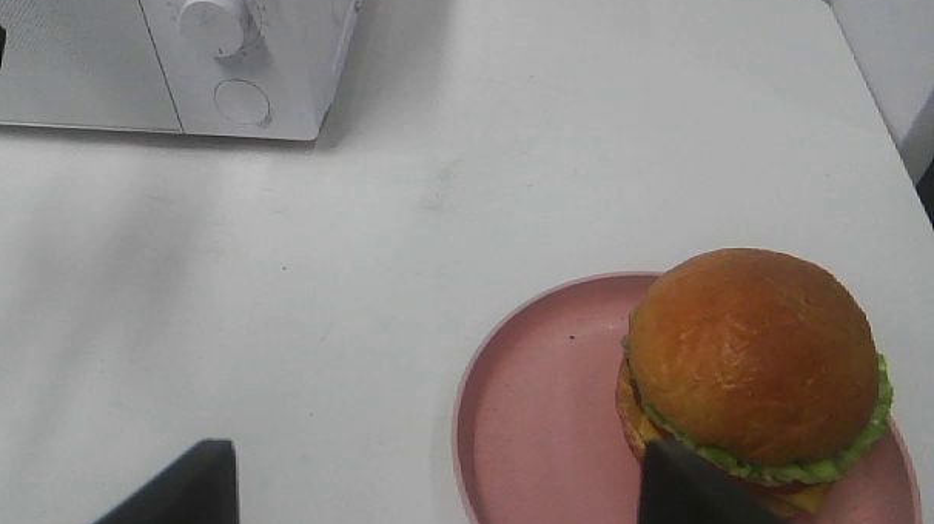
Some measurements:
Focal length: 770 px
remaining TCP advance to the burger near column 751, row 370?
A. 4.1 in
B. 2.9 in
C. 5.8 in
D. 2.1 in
C
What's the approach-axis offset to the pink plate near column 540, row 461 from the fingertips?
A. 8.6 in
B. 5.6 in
A
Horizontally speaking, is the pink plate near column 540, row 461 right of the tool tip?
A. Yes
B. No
A
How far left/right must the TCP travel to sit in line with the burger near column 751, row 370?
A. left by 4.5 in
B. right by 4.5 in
B
